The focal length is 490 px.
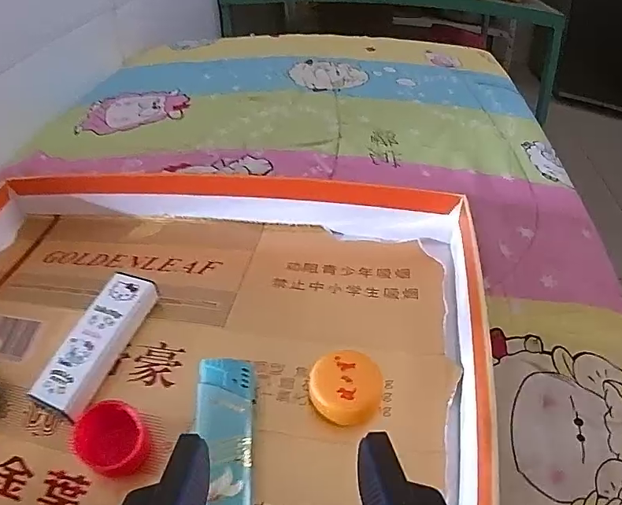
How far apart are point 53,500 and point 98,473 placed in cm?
2.6

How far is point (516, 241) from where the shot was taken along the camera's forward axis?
279mm

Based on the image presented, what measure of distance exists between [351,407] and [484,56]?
0.585 m

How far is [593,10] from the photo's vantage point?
1603mm

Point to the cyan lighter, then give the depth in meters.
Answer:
(223, 463), 0.158 meters

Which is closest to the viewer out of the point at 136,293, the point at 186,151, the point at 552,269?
the point at 136,293

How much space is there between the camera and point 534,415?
186mm

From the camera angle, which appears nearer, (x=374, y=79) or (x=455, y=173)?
(x=455, y=173)

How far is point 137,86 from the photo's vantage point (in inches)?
20.20

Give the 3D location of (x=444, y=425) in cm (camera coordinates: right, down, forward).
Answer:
(5.5, 6.8, 18.0)

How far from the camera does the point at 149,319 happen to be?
0.731 ft

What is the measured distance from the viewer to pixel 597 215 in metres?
1.230

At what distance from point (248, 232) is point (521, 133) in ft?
0.912

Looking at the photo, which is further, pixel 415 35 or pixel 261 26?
pixel 415 35

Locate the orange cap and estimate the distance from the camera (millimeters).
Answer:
(346,388), 181 millimeters

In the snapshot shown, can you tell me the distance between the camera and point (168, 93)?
480 mm

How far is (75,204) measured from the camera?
0.968 feet

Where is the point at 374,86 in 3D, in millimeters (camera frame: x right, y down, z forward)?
(65, -170, 472)

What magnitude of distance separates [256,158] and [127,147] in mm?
121
